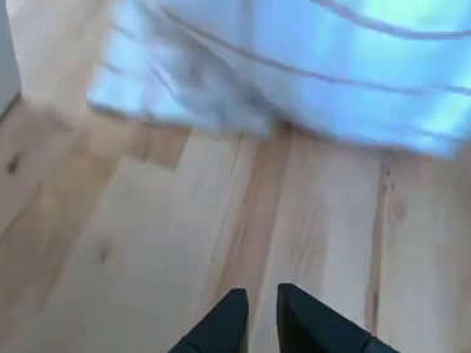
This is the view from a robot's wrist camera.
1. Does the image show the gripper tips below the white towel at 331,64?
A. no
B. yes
B.
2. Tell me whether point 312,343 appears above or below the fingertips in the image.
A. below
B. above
A.
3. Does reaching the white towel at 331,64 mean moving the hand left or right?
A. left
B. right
B.
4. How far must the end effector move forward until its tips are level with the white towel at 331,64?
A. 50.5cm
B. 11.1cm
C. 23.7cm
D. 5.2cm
C.
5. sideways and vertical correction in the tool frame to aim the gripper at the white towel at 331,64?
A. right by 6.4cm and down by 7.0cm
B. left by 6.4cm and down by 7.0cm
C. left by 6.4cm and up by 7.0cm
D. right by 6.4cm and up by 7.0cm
D.
